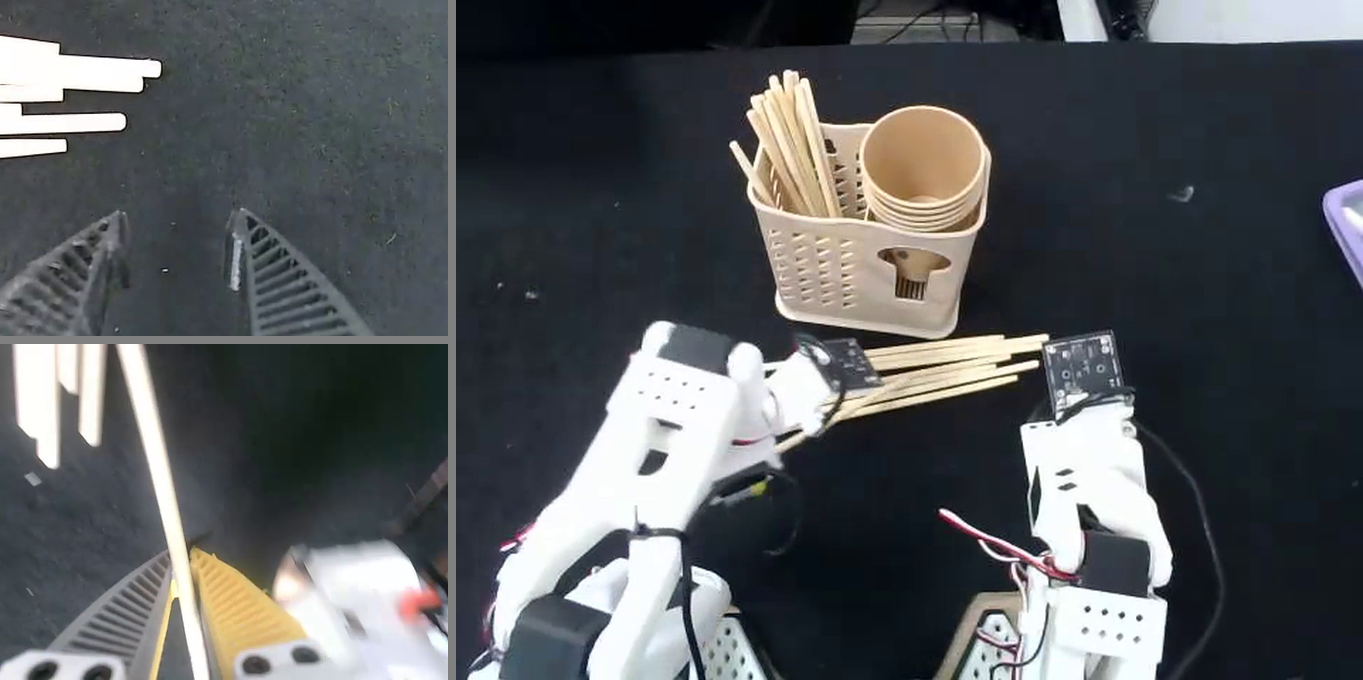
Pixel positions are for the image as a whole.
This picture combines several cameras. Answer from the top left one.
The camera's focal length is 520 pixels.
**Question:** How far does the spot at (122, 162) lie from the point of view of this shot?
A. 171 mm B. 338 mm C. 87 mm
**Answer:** A

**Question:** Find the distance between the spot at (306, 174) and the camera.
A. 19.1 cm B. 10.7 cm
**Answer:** A

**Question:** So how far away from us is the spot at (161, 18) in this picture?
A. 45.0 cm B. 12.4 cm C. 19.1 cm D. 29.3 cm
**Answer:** C

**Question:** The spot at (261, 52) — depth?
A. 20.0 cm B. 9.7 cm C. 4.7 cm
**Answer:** A

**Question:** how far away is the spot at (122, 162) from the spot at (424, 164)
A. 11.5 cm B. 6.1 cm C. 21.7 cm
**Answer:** A

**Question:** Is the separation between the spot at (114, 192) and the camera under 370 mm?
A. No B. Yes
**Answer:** B

